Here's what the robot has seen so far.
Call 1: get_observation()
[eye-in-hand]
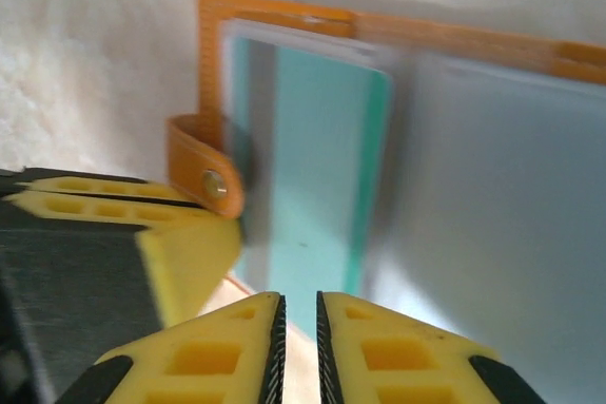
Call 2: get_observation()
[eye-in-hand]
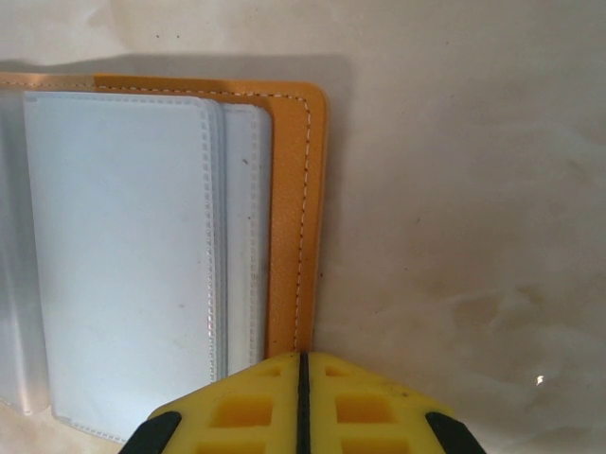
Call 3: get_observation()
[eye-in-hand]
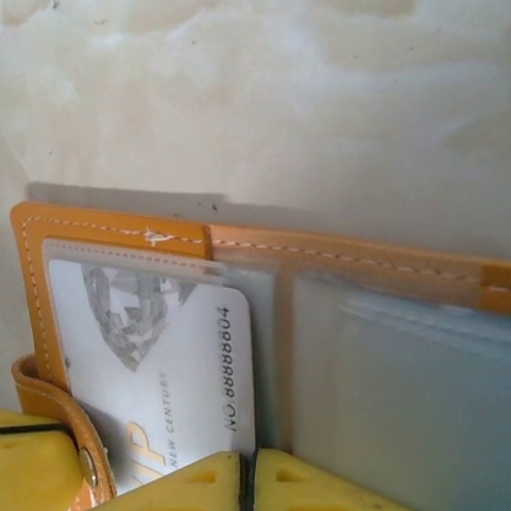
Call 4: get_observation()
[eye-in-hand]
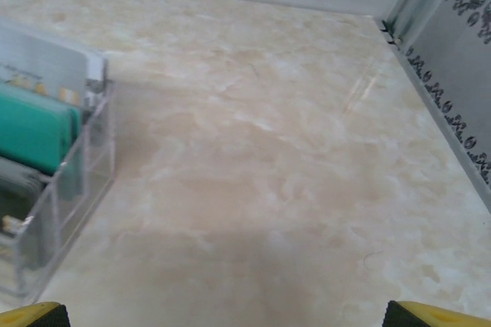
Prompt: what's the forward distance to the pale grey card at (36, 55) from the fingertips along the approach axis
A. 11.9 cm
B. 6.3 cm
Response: A

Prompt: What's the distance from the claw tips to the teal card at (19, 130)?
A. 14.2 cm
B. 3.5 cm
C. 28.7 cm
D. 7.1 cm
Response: A

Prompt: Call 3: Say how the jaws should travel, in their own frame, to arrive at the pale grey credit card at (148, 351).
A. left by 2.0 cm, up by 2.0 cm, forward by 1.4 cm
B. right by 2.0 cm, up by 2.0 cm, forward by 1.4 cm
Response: A

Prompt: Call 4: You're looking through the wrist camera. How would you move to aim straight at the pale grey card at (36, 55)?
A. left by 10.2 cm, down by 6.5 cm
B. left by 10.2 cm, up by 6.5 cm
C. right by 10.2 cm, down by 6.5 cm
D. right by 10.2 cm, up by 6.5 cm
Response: B

